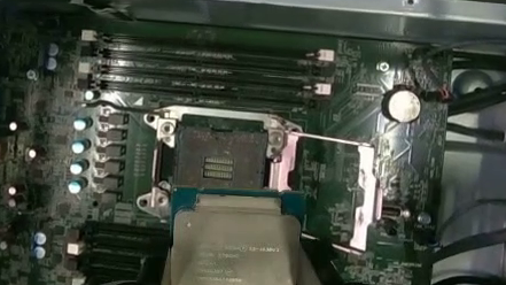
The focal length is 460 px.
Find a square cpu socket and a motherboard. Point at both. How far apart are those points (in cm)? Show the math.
Square cpu socket: at (213, 158), depth ≈ 29.5 cm
Motherboard: at (111, 117), depth ≈ 29.7 cm
Gap across the image ≈ 7.1 cm
Depth gap = 29.7 − 29.5 = 0.2 cm
Total distance = √(gap across the image² + depth gap²) = √(7.1² + 0.2²) = 7.1 cm
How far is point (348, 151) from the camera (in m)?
0.294
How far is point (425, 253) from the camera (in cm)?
29.2
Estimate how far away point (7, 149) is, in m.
0.298
